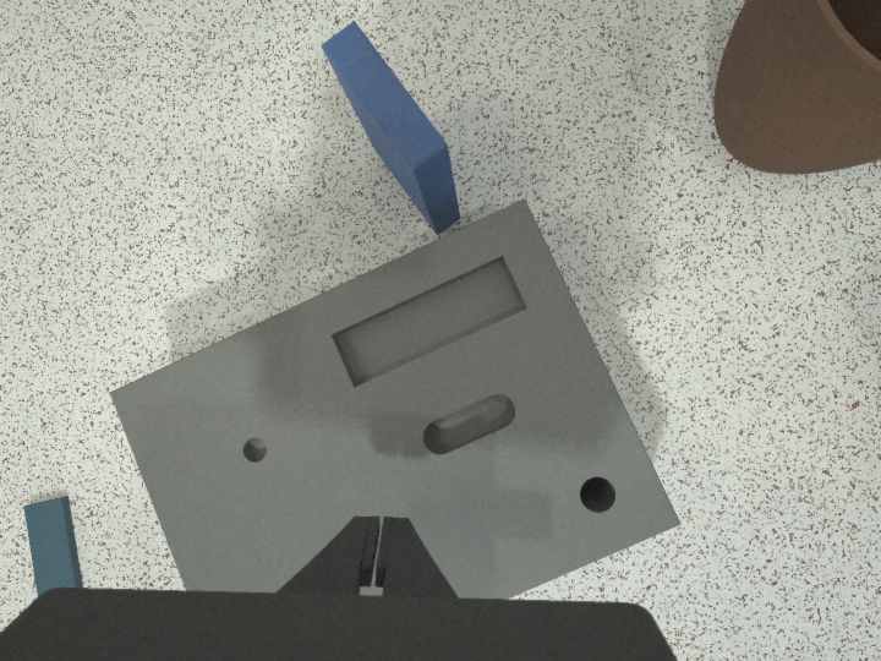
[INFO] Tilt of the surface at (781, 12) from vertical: 1°
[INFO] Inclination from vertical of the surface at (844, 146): 4°
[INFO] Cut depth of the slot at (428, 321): 0.008 m
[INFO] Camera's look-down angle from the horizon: 84°
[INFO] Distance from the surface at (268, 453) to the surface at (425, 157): 0.102 m
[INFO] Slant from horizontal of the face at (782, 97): 86°
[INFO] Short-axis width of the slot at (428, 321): 0.018 m
